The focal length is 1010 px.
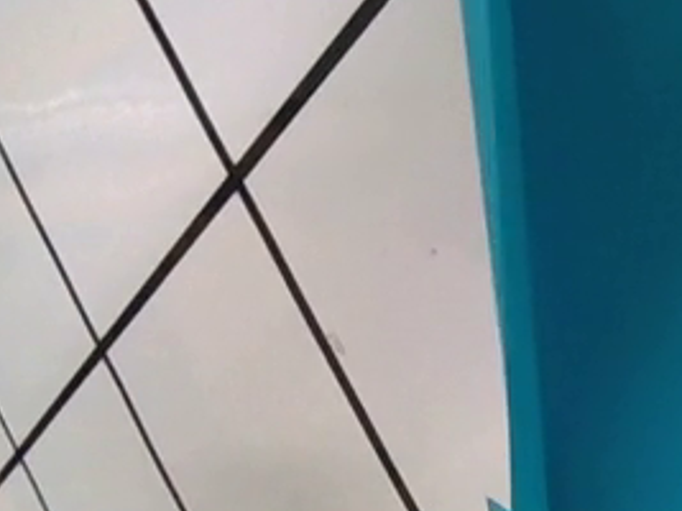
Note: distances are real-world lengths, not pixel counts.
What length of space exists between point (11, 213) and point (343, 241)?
15.9cm

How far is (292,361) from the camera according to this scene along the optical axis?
0.771 ft

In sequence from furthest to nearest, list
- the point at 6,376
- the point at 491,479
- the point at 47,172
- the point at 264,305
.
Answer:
the point at 6,376
the point at 47,172
the point at 264,305
the point at 491,479

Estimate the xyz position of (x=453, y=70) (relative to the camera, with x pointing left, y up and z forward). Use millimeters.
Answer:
(-20, 32, 175)

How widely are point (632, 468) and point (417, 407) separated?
2.32 inches

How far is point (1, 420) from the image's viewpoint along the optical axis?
0.39 metres

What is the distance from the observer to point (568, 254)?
0.518ft

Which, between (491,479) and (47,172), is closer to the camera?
(491,479)

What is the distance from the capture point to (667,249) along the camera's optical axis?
145mm

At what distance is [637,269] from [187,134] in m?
0.13

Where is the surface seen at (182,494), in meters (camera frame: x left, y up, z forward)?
(0.044, -0.068, 0.296)

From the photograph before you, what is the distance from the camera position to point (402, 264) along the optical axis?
19.8 centimetres

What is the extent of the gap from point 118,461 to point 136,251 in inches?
3.15

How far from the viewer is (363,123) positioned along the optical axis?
7.74 inches

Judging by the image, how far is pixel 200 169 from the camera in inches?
9.62

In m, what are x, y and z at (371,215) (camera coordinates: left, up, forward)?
(-0.006, 0.008, 0.201)

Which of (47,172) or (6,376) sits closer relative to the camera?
(47,172)

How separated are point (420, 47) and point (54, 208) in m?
0.16

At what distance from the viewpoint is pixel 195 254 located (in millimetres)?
256

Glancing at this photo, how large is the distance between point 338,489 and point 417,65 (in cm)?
10.4

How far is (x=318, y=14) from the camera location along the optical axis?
199mm

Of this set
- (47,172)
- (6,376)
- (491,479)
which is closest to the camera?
(491,479)
